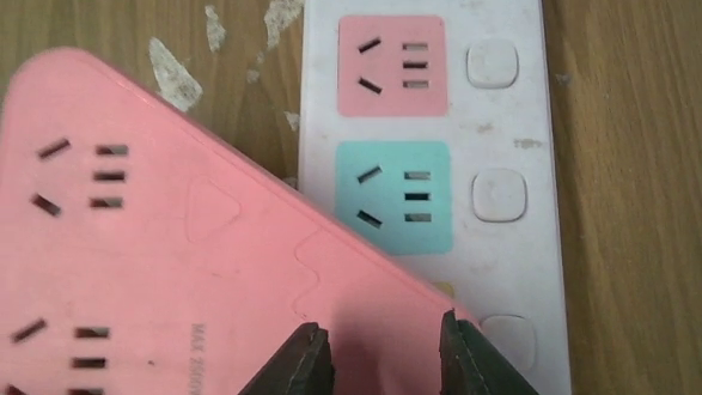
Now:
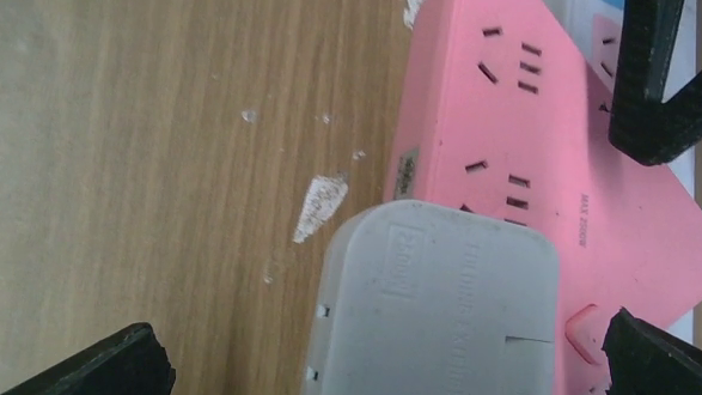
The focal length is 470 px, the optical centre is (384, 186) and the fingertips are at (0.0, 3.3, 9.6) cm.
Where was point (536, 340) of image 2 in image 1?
out of view
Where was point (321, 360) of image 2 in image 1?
out of view
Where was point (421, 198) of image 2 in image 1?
out of view
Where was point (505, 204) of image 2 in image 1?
[69, 369]
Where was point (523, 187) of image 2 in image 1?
[98, 339]
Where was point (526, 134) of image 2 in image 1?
[103, 267]
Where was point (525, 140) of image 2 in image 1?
[100, 276]
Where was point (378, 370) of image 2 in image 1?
out of view
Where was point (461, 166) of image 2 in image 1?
[4, 338]
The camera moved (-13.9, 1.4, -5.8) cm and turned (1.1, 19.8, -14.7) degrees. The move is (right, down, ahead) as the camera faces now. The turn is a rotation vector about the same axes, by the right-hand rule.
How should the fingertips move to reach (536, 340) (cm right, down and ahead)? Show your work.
Same point in image 1: out of view, so can't triangulate
Depth by eye ≈ 10.5 cm
Right of the camera = (x − centre x) × depth ÷ focal length = (536 − 384) × 10.5 ÷ 470 = 3.4 cm
Down from the camera = (y − centre y) × depth ÷ focal length = (340 − 186) × 10.5 ÷ 470 = 3.4 cm
From the fingertips = (right, down, depth) − fingertips = (3.4, 3.4, 10.5) − (0.0, 3.3, 9.6) = (3.4, 0.1, 0.9) cm
Between the fingers? maybe
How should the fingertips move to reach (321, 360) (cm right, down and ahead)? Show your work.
Same point in image 1: out of view, so can't triangulate
Depth by eye ≈ 9.0 cm
Right of the camera = (x − centre x) × depth ÷ focal length = (321 − 384) × 9.0 ÷ 470 = -1.2 cm
Down from the camera = (y − centre y) × depth ÷ focal length = (360 − 186) × 9.0 ÷ 470 = 3.3 cm
From the fingertips = (right, down, depth) − fingertips = (-1.2, 3.3, 9.0) − (0.0, 3.3, 9.6) = (-1.2, 0.0, -0.6) cm
Between the fingers? yes
